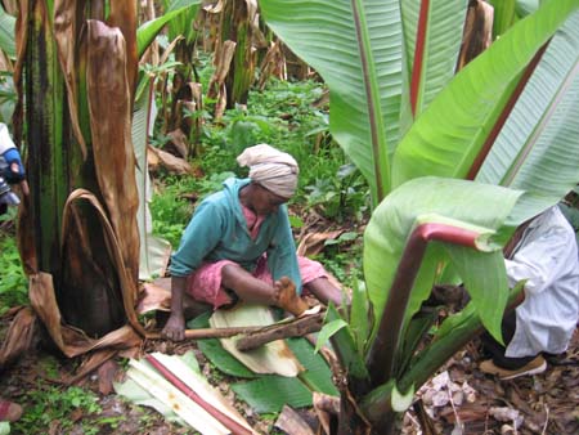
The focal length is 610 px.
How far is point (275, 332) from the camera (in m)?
1.960
